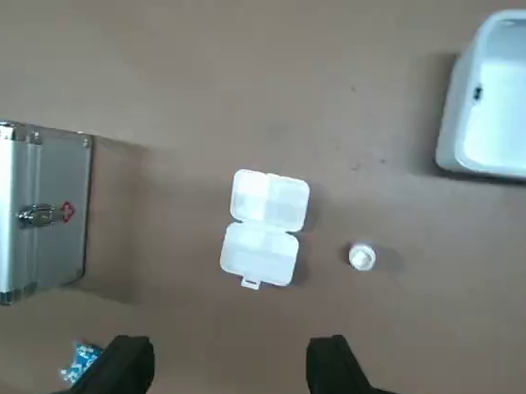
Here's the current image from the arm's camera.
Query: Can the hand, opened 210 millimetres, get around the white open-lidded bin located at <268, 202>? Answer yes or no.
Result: yes
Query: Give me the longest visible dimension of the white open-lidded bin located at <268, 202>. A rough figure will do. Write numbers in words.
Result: one hundred sixty-four millimetres
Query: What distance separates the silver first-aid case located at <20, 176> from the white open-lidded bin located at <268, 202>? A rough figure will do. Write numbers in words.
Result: three hundred thirty-two millimetres
